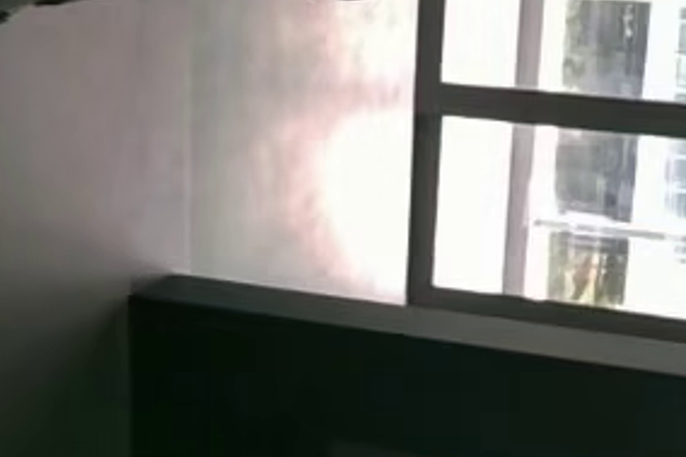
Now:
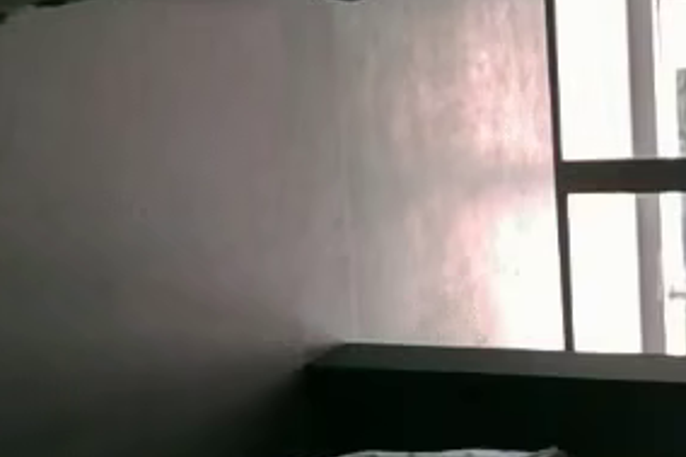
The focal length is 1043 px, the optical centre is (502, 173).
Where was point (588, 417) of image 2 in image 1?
[398, 370]
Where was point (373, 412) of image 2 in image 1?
[195, 343]
